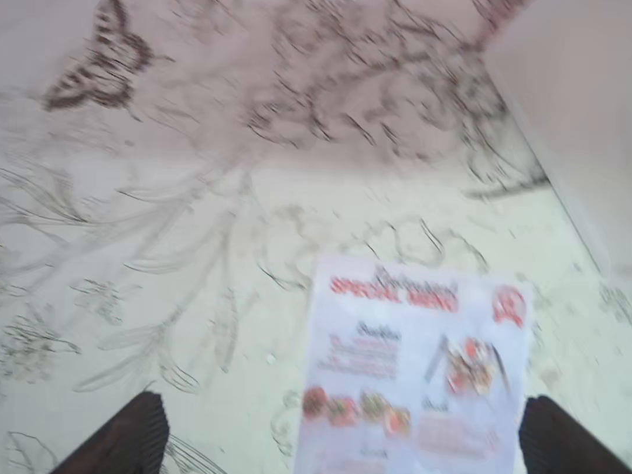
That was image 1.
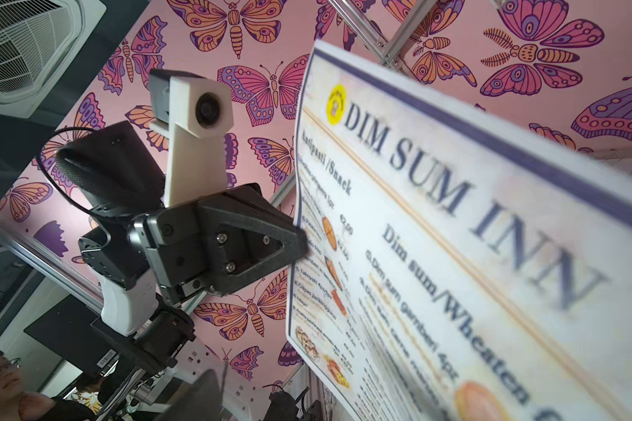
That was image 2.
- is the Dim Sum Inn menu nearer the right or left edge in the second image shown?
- Right
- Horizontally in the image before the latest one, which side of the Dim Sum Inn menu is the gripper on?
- Left
